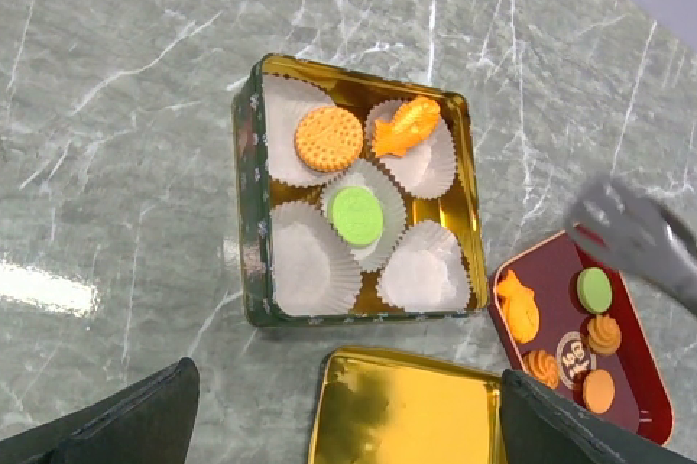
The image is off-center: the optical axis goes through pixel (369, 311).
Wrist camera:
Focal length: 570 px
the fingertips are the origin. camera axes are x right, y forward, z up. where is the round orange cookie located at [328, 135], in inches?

(-0.9, 9.9, 5.6)

